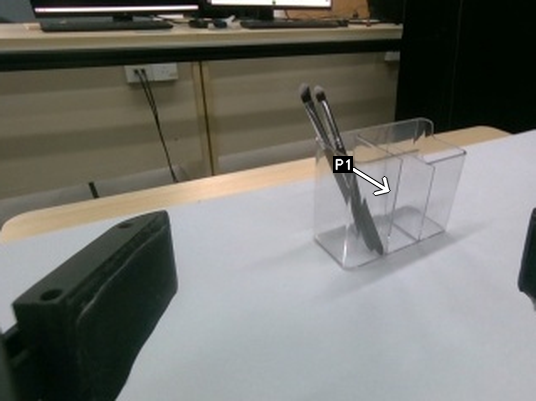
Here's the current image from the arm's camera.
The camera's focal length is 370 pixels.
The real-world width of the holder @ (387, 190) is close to 0.131 metres.
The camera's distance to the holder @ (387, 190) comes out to 0.286 metres.
